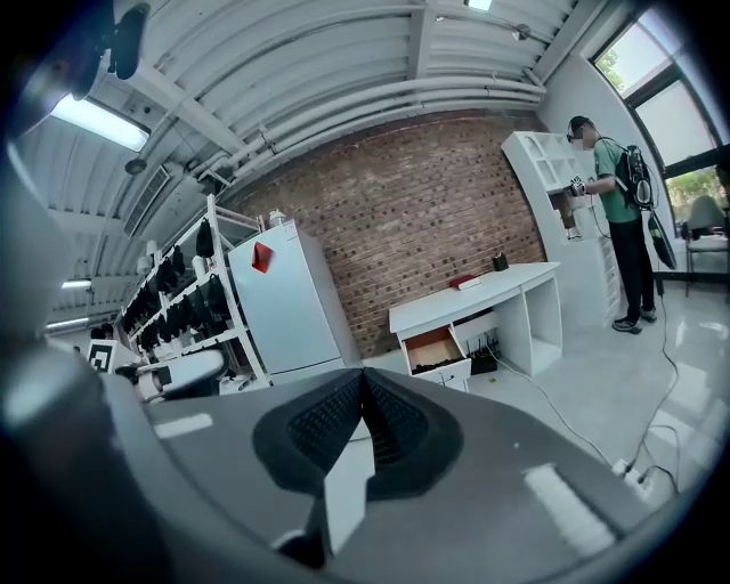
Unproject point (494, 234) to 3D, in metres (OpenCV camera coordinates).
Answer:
(1.230, -0.503, 1.380)

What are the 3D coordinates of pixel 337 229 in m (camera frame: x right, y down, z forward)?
(-0.264, -0.530, 1.532)

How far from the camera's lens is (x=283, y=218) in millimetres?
1002

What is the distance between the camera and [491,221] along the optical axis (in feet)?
4.515

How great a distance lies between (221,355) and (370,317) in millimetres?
1417

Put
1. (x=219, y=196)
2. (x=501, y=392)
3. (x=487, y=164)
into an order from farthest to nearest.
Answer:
1. (x=219, y=196)
2. (x=487, y=164)
3. (x=501, y=392)

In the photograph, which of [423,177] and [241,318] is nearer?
[241,318]

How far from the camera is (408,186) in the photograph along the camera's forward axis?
1440mm

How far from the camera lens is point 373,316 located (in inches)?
60.71

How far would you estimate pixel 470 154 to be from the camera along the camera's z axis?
1344mm

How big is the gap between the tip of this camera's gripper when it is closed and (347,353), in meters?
1.081

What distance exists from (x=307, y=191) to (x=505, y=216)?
199.3cm

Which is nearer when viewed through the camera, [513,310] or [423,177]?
[513,310]

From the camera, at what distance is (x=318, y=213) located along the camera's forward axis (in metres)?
1.541

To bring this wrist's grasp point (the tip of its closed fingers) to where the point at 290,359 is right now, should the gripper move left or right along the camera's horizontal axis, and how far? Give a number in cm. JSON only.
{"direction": "left", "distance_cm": 45.8}

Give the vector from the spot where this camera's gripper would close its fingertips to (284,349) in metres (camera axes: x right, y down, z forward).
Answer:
(-0.490, 0.332, 0.858)

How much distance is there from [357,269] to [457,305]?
0.895 metres

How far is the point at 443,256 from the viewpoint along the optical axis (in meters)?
1.449

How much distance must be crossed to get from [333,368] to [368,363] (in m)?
0.677

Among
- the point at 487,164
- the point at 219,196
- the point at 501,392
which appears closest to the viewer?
the point at 501,392

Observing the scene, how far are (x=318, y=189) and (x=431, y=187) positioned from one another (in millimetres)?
1082

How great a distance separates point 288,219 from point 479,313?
2.030 m

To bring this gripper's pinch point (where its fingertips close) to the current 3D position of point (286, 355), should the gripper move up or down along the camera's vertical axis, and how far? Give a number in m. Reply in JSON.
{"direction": "down", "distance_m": 0.369}

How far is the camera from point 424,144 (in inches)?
54.70

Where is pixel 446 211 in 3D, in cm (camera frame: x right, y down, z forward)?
(74.3, -69.4, 142.0)

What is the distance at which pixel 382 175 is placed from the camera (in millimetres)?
1457

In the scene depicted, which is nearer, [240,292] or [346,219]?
[240,292]
